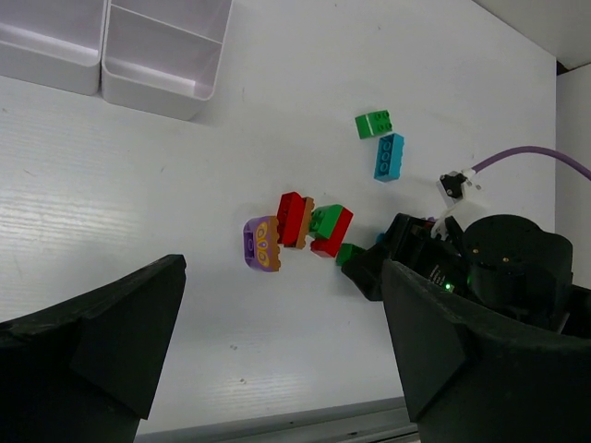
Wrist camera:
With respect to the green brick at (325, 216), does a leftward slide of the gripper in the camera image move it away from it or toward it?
Away from it.
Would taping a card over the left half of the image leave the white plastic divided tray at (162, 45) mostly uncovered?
No.
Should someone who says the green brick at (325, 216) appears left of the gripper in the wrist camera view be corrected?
Yes.
